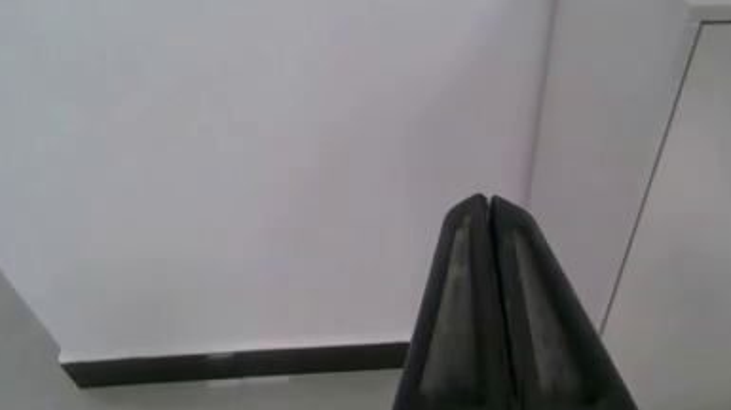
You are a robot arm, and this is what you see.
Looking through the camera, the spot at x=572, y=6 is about 55.1 centimeters away.
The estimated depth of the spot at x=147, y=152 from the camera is 73.2 centimeters.
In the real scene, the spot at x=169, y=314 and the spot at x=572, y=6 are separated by 68.4 centimeters, point to point.
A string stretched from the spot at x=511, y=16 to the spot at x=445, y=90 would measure 10.4 centimeters.
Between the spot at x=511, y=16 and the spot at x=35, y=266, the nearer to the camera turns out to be the spot at x=511, y=16.
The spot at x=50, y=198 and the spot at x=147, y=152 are 14.3 centimeters apart.
